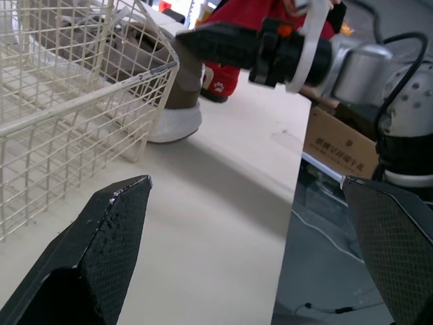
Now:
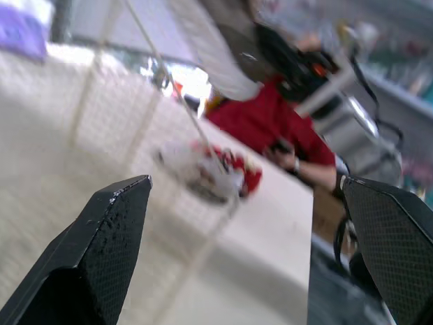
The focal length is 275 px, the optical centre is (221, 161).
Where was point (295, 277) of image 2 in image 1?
[280, 181]
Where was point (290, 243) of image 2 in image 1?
[278, 148]
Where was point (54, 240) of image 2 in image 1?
on the gripper
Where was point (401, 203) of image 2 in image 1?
on the gripper
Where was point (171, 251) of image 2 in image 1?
[115, 149]
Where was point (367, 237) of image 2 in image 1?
on the gripper
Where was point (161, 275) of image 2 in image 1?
[95, 174]
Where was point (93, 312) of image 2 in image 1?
on the gripper
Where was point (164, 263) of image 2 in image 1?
[102, 162]
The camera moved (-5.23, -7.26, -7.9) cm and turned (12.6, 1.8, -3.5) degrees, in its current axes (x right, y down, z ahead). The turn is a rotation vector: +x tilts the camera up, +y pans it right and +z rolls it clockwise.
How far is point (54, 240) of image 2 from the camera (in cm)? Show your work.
In image 1: it moves with the camera, so can't triangulate
Estimated depth: about 6.1 cm
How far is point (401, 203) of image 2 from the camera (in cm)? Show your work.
In image 1: it moves with the camera, so can't triangulate
Estimated depth: about 7.1 cm
